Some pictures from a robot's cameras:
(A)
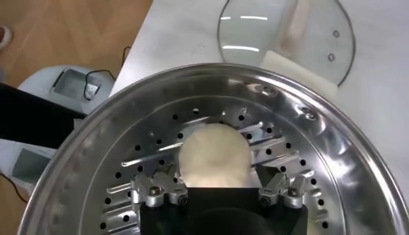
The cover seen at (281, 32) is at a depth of 16 inches.
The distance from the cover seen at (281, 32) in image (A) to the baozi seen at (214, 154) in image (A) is 13 inches.
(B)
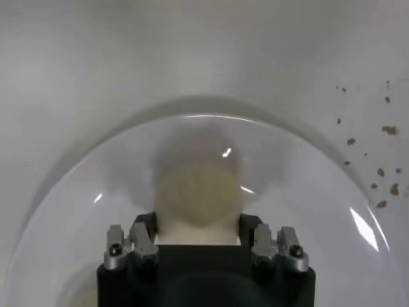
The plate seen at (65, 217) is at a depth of 8 inches.
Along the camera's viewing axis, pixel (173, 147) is 9 inches out.
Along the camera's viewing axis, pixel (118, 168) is 9 inches out.
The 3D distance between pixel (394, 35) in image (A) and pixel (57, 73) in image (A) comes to 47 inches.
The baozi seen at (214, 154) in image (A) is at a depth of 8 inches.
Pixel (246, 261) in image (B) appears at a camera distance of 6 inches.
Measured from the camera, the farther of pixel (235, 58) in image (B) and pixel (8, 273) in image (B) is pixel (235, 58) in image (B).
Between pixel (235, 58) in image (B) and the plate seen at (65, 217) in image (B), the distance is 8 inches.
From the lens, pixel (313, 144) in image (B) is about 11 inches away.
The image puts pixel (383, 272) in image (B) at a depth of 10 inches.
